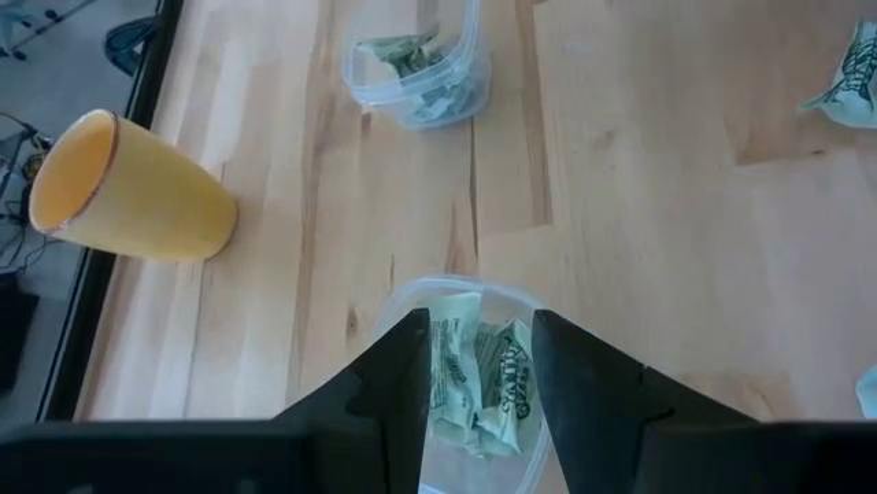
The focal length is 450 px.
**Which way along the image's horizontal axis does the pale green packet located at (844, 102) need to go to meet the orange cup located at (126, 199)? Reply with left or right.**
left

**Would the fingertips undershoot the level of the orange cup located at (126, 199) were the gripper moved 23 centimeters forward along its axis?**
nope

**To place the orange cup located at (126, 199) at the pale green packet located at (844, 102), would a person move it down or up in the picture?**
up

